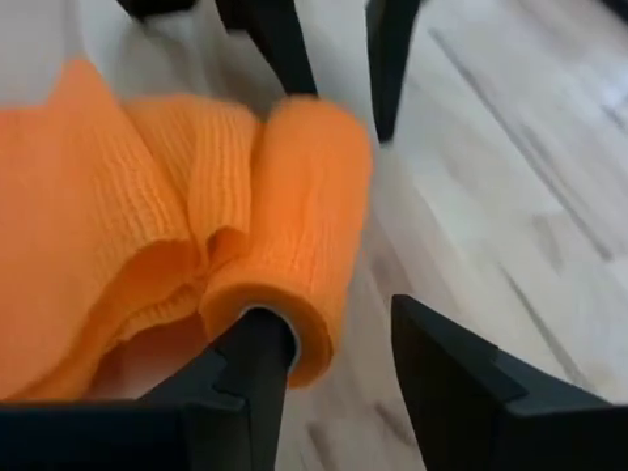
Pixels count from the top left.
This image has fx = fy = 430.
Input: Is the roll seen at 300,196 on the gripper's right or left side?
Output: left
Input: What depth does the camera see the roll seen at 300,196 at, in centimetres? Number only.
Output: 10.8
